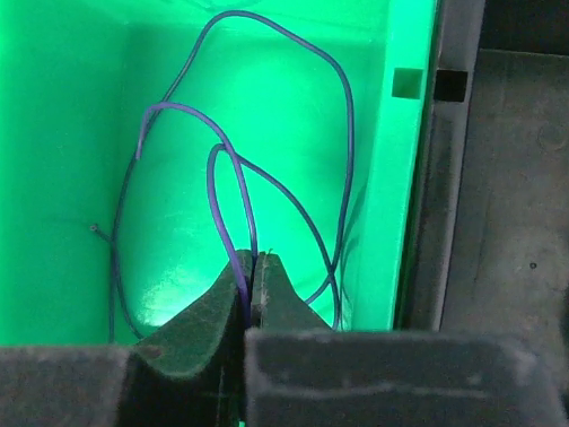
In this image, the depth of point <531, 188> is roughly 19.0 centimeters.
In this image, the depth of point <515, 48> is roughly 17.7 centimeters.
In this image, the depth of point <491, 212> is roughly 19.3 centimeters.
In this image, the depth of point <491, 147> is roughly 19.0 centimeters.
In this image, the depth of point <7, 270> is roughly 14.0 centimeters.
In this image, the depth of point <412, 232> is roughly 12.1 centimeters.
